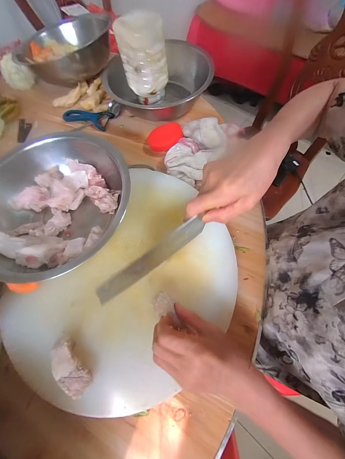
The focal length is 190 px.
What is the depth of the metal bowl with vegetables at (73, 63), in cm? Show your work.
Endpoints: (16, 60), (110, 21)
True size: about 30.4 cm
Size in the image = sqrt((110 - 16)^2 + (60 - 21)^2) = 102 px
Depth = focal length * true size / size in the image = 190 * 30.4 / 102 = 56.6 cm
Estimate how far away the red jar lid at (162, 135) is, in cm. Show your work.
Endpoints: (150, 149), (180, 124)
True size: about 9.2 cm
Size in the image = sqrt((180 - 150)^2 + (149 - 124)^2) = 39 px
Depth = focal length * true size / size in the image = 190 * 9.2 / 39 = 44.8 cm
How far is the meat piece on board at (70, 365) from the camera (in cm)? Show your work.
Endpoints: (54, 345), (82, 393)
True size: about 8.3 cm
Size in the image = sqrt((82 - 54)^2 + (393 - 345)^2) = 56 px
Depth = focal length * true size / size in the image = 190 * 8.3 / 56 = 28.2 cm
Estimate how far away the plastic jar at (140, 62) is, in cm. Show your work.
Endpoints: (133, 10), (158, 101)
True size: about 23.7 cm
Size in the image = sqrt((158 - 133)^2 + (101 - 10)^2) = 94 px
Depth = focal length * true size / size in the image = 190 * 23.7 / 94 = 47.9 cm
